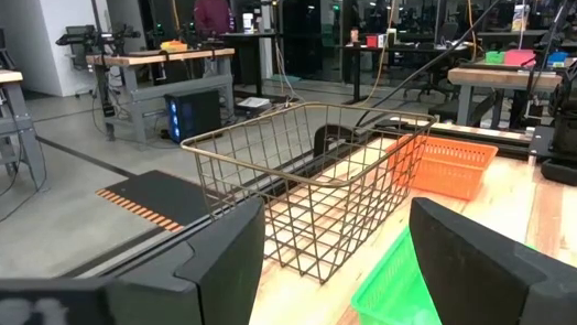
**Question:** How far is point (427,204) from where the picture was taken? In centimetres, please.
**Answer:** It's about 9.7 cm away.

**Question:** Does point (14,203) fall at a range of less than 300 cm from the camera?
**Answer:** yes

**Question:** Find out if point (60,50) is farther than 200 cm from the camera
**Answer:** yes

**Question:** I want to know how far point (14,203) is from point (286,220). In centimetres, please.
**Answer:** About 257.2 cm.

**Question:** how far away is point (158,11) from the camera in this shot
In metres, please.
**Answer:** Around 3.807 m.

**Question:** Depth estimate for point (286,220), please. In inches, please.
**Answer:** About 18.9 in.

